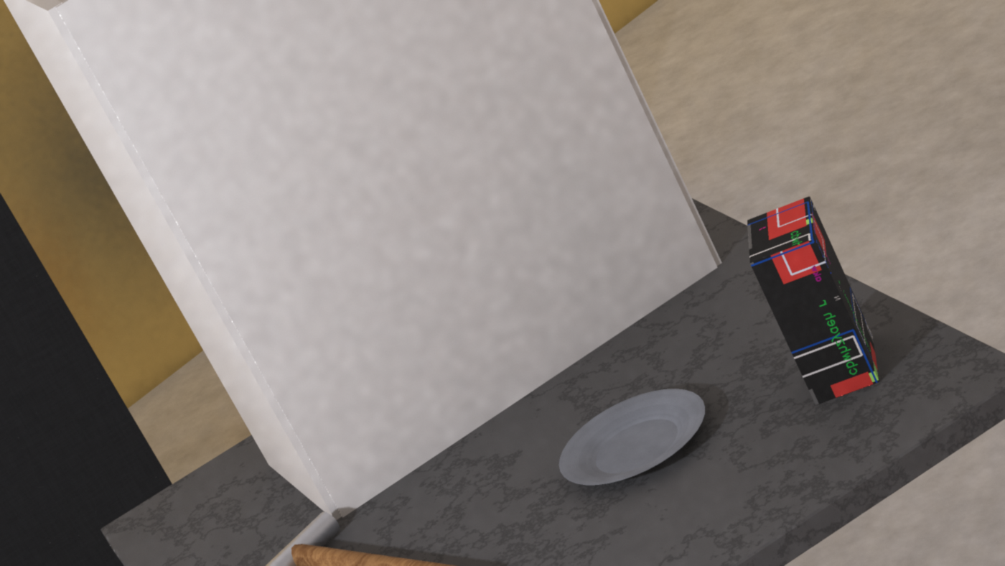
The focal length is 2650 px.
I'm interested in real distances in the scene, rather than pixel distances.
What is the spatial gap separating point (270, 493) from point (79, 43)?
0.599 meters

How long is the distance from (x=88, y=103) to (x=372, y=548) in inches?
20.89

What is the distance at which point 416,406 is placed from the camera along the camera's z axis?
2.791m

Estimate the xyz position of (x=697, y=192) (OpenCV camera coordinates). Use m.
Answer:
(0.367, -0.171, 4.998)

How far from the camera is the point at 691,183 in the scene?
16.549 ft

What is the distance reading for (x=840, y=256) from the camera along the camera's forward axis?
4.511 metres

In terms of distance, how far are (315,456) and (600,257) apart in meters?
0.374

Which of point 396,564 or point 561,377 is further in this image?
point 561,377

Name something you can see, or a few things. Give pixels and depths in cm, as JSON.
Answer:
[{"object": "box", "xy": [812, 300], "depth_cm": 249.9}]

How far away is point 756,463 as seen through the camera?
2505mm

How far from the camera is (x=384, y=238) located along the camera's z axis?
2.735 meters

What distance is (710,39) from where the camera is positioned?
18.526 ft

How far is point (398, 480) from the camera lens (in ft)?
9.190

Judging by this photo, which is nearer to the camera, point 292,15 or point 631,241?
point 292,15

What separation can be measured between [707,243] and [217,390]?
2.435 meters

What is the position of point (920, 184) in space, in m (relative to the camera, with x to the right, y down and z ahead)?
(0.726, -0.170, 4.610)

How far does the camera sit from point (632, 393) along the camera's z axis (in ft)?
8.983
